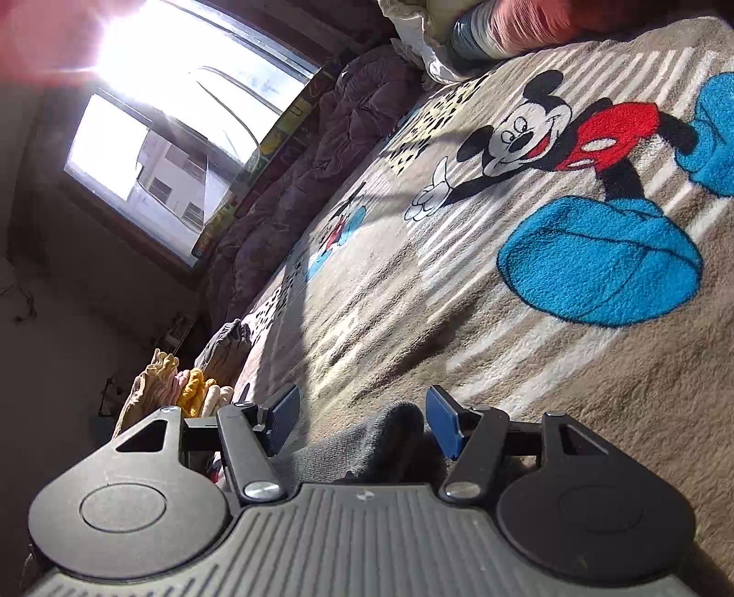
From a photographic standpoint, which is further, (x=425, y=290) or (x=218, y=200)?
(x=218, y=200)

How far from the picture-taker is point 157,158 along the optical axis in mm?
1572

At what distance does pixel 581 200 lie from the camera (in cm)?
16.0

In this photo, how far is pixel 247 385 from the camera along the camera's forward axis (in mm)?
550

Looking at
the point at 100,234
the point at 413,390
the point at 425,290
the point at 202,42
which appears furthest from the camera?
the point at 100,234

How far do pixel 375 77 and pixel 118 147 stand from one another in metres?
1.59

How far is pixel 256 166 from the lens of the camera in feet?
5.06

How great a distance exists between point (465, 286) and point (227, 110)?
1.67m

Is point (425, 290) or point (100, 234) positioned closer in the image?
point (425, 290)

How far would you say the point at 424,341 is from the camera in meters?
0.21

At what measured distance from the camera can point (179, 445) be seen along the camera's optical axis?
6.8cm

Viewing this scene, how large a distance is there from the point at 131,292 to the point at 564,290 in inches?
95.98

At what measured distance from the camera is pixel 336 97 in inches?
51.02

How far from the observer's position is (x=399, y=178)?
535mm

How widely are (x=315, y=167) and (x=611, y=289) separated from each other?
1402 mm

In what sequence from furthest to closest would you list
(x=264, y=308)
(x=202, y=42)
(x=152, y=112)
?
(x=152, y=112)
(x=202, y=42)
(x=264, y=308)

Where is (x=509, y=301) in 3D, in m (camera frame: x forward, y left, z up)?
(0.169, -0.077, 0.005)

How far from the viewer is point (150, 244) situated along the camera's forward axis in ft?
5.84

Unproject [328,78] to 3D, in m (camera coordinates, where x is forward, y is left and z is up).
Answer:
(1.336, 0.161, 1.089)

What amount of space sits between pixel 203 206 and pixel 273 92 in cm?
73.7

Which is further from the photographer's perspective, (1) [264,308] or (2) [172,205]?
(2) [172,205]

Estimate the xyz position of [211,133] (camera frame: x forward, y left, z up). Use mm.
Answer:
(1549, 822, 963)

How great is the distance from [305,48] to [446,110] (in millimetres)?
1221
